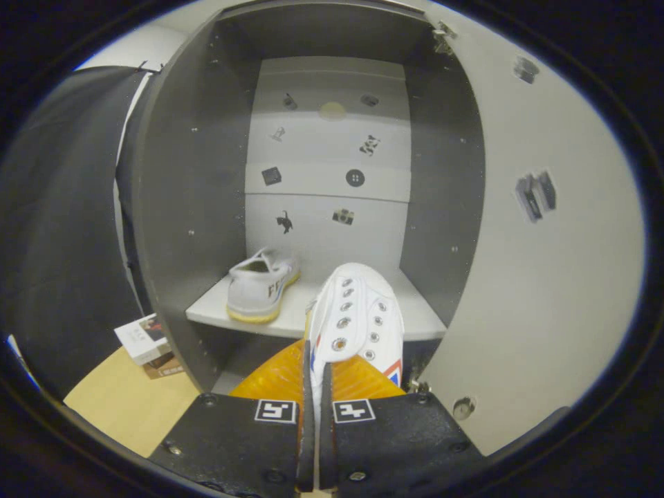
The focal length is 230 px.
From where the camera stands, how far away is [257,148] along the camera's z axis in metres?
0.42

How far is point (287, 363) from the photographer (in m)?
0.11

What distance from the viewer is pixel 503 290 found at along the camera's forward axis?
0.505 ft

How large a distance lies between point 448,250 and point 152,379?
74.9 centimetres

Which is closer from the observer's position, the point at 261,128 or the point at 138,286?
the point at 261,128

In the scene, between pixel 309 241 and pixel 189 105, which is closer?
pixel 189 105

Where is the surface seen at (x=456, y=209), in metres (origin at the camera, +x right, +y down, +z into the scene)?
(0.159, -0.059, 0.255)

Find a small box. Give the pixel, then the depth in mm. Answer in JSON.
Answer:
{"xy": [145, 339], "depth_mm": 380}

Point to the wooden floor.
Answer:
(133,408)

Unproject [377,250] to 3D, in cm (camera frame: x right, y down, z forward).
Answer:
(10.0, 0.4, 48.3)

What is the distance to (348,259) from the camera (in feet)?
1.61

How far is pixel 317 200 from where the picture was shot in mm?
453

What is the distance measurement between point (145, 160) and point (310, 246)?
1.214ft

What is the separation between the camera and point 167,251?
0.21 m

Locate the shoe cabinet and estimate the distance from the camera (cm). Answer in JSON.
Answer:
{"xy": [194, 207], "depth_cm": 26.5}

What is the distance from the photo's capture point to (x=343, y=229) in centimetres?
47.0

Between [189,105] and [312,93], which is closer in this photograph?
[189,105]

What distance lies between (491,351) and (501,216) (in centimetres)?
14.2

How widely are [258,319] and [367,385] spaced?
17.8 cm

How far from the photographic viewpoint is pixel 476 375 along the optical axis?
155 mm
